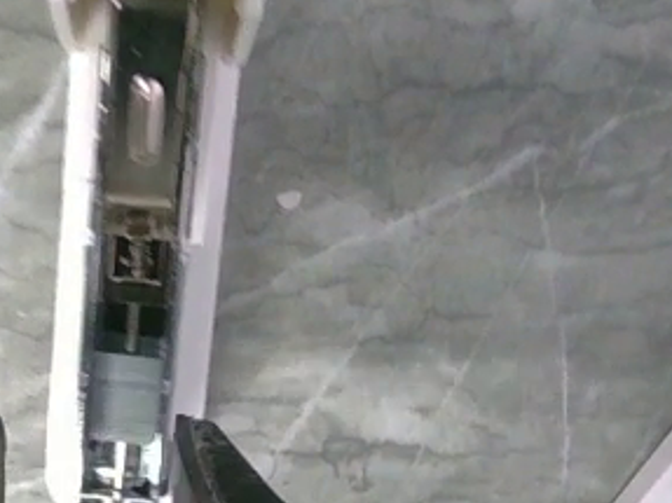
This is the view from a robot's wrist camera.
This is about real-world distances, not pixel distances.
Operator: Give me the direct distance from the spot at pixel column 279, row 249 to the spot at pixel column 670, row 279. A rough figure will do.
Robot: ~75 millimeters
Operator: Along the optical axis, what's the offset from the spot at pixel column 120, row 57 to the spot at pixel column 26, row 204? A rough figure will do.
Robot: It's 45 millimeters deeper.
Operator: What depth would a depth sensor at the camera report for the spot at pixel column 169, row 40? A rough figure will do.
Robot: About 143 millimeters.
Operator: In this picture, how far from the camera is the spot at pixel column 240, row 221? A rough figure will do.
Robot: 196 millimeters from the camera.
